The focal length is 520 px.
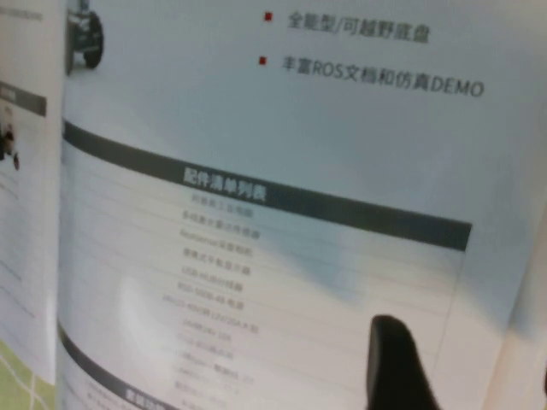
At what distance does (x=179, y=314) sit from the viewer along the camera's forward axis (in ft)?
0.633

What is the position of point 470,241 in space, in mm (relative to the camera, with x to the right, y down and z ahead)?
(53, 7, 139)

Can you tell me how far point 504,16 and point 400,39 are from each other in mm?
25

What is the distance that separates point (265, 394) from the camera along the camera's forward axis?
0.586 ft

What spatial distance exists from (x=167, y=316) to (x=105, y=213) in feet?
0.158

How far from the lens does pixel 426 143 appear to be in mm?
139

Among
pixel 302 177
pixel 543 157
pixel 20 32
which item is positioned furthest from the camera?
pixel 20 32

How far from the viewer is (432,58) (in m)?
0.134

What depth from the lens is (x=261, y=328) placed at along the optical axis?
174 mm

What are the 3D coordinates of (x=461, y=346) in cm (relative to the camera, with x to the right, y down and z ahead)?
(5.3, 3.6, 14.6)

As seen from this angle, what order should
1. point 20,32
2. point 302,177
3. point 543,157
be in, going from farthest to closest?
1. point 20,32
2. point 302,177
3. point 543,157

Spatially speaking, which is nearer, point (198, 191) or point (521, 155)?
point (521, 155)

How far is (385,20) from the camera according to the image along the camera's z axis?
5.45 inches

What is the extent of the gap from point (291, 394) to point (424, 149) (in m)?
0.091

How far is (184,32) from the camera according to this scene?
0.169 meters

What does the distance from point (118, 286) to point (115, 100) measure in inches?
2.90

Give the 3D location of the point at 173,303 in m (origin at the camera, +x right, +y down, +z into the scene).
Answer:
(-0.037, 0.033, 0.194)

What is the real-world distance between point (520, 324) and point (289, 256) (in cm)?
6.7

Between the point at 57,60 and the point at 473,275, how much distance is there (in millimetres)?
188

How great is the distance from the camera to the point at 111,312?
8.48 inches

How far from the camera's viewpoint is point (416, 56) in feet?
0.447

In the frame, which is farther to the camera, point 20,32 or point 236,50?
point 20,32

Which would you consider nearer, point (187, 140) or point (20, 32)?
point (187, 140)
